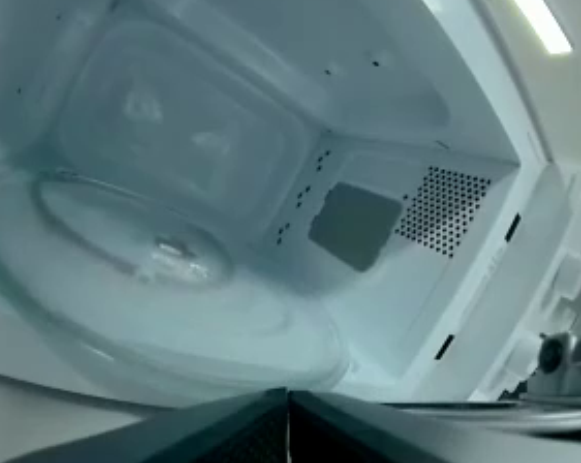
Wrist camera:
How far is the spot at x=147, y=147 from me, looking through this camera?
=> Depth: 12.7 inches.
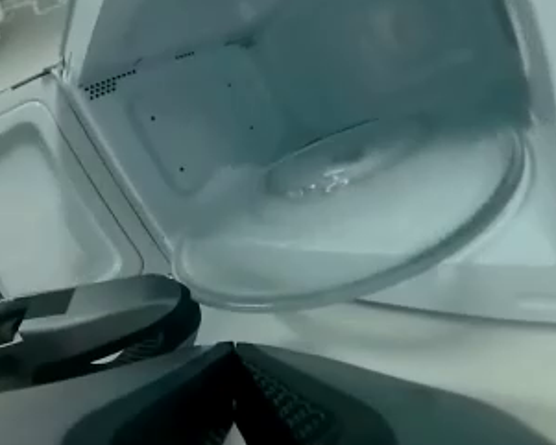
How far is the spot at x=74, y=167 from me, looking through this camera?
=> Depth: 8.1 inches.
